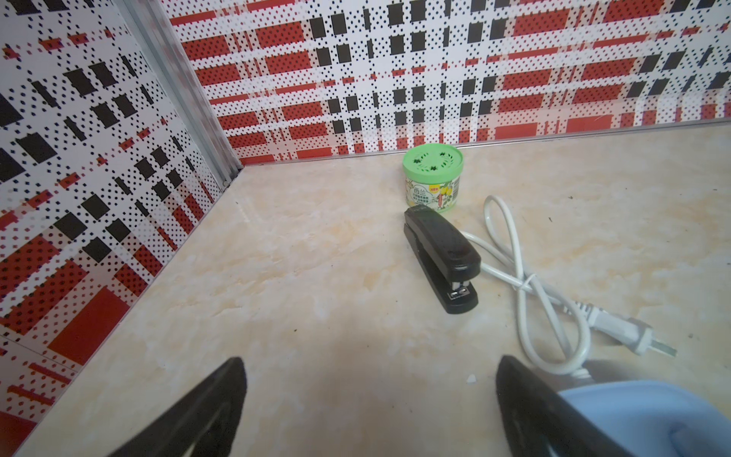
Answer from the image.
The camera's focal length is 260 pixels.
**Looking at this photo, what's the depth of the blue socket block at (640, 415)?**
about 0.131 metres

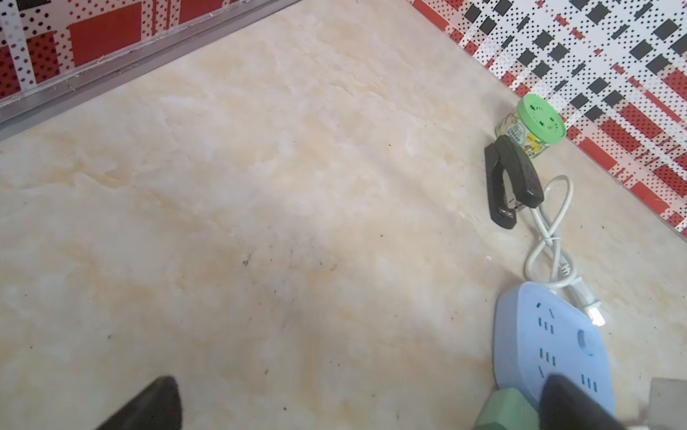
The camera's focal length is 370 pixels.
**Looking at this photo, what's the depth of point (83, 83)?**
about 0.307 metres

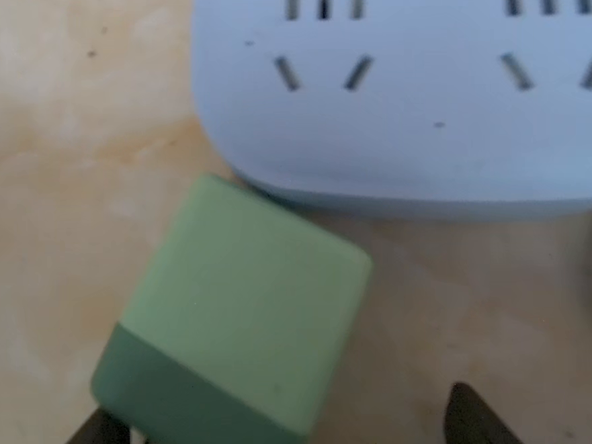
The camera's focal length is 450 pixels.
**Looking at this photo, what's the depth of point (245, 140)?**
about 0.086 metres

